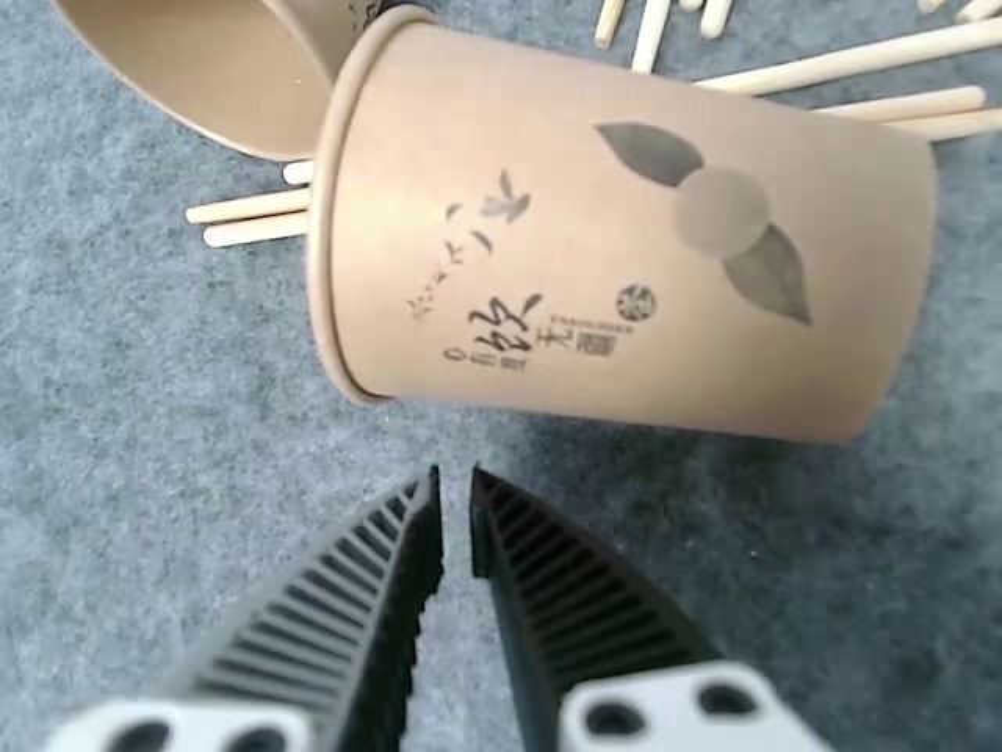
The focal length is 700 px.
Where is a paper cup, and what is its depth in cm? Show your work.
Pixel: (627, 267)
Edge pixels: (310, 191), (921, 298)
Apparent size = sqrt((921 - 310)**2 + (298 - 191)**2) = 620 px
Physical size ~ 8.1 cm
Depth = focal length * physical size / apparent size = 700 * 8.1 / 620 = 9.1 cm
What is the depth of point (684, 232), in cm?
9.0
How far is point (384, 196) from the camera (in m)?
0.094
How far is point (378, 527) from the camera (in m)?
0.112
